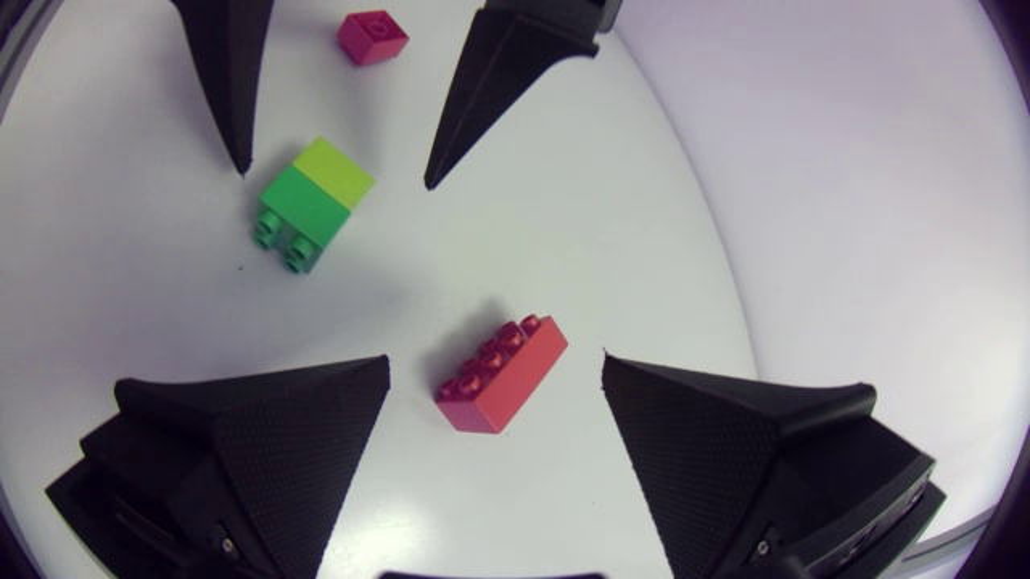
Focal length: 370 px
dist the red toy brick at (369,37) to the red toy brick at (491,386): 19.6 centimetres.
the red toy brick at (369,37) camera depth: 16.9 centimetres.
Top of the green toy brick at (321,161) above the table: 3.1 centimetres.
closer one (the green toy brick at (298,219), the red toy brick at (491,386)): The green toy brick.
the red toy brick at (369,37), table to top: 2.1 centimetres.
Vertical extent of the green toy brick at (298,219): 3.1 centimetres.
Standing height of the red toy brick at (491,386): 3.1 centimetres.
